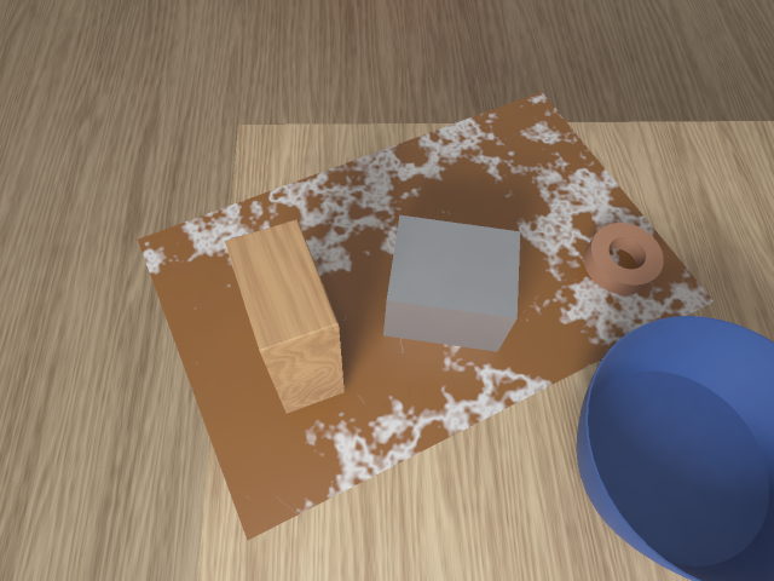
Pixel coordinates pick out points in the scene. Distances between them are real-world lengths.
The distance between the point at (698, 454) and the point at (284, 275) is 33.6cm.
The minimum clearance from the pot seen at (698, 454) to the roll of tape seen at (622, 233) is 6.4cm.
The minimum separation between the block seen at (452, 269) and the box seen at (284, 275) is 4.6cm.
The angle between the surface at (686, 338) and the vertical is 13 deg.
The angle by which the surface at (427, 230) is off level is 0 deg.
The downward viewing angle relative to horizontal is 63 deg.
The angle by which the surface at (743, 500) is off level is 0 deg.
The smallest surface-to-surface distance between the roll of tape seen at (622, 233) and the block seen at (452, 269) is 7.6cm.
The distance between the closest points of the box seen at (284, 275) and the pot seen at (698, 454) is 16.4cm.
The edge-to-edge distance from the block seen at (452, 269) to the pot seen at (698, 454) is 6.3cm.
